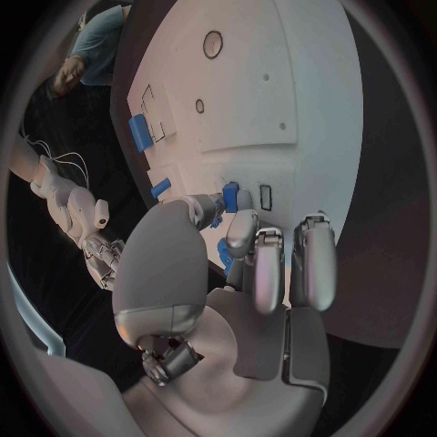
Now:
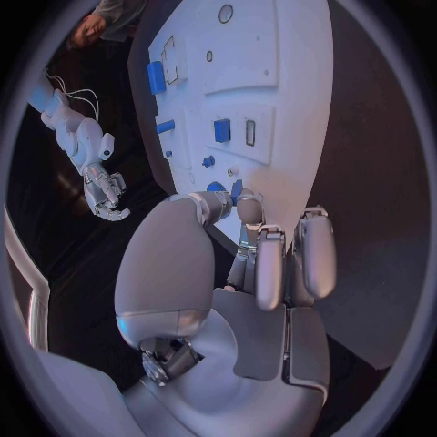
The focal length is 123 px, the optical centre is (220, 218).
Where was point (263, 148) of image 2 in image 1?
[283, 213]
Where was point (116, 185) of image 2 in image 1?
[118, 253]
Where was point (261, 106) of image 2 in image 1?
[278, 168]
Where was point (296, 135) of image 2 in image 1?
[319, 195]
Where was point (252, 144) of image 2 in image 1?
[269, 209]
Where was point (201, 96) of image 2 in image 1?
[197, 154]
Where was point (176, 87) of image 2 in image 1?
[164, 143]
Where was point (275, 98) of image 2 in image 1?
[293, 156]
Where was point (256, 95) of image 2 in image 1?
[268, 152]
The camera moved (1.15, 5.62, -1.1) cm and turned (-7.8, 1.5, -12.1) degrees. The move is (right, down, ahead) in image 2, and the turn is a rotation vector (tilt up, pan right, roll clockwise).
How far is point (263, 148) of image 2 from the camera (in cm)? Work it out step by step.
In image 1: (283, 213)
Lens distortion: too large to triangulate
Estimated depth ≈ 12.5 cm
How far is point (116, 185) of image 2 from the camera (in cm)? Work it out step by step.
In image 1: (118, 253)
Lens distortion: too large to triangulate
Estimated depth ≈ 24.9 cm
